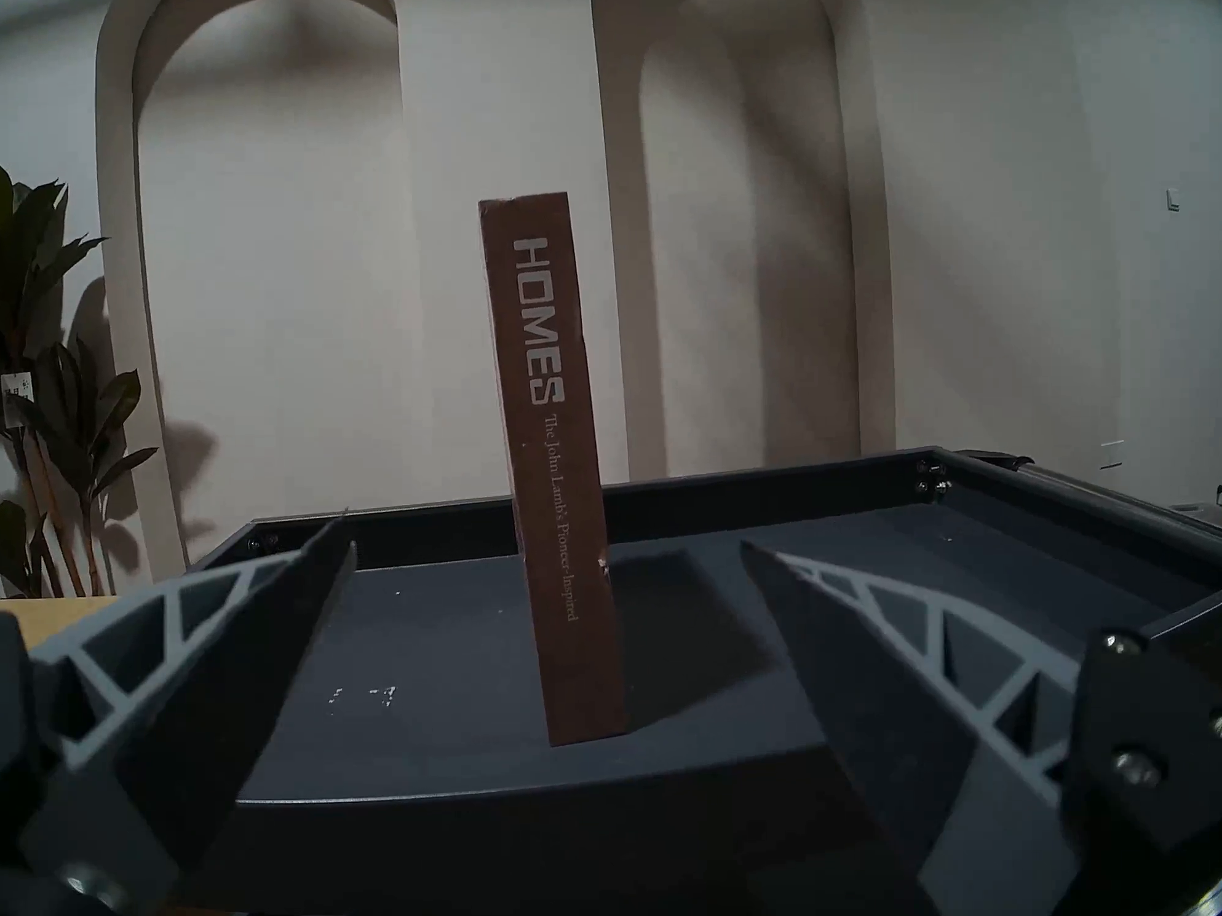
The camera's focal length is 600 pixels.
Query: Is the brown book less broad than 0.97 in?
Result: no
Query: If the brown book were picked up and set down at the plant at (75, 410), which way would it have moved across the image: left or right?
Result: left
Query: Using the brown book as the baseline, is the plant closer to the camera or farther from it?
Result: farther
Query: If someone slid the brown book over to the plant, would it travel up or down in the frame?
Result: down
